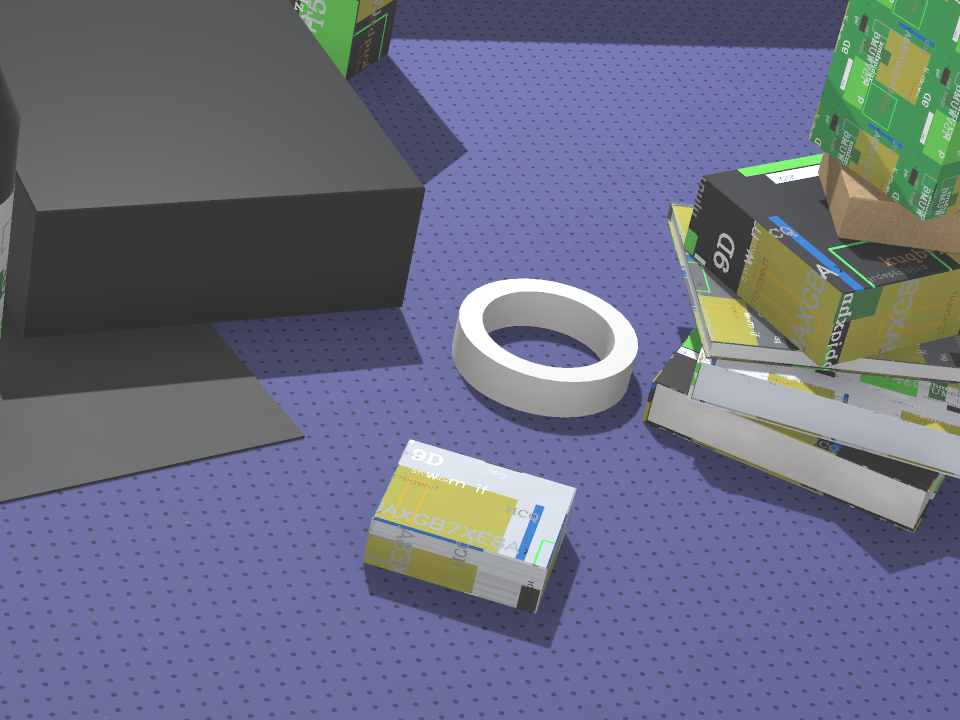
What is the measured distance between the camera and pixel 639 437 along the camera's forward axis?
139.7cm

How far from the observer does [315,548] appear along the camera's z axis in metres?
1.26

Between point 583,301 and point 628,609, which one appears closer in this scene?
point 628,609

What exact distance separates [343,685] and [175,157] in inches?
13.78

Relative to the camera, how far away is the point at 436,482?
1278 millimetres

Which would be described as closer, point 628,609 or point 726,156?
point 628,609

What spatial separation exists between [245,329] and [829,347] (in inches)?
12.69

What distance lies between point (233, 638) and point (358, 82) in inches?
22.69

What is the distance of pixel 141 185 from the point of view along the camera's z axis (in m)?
1.36

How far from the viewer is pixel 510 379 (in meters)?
1.39

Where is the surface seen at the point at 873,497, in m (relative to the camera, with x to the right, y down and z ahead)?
(0.213, 0.074, 1.372)

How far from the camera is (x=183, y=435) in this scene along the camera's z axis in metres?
1.32

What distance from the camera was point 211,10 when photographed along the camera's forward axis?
60.78 inches

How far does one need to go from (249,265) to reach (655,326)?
25.3cm

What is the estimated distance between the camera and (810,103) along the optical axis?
5.825 feet

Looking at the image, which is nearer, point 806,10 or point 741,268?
point 741,268

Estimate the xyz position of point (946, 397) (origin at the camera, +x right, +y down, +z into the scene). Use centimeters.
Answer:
(25.5, 2.0, 138.6)
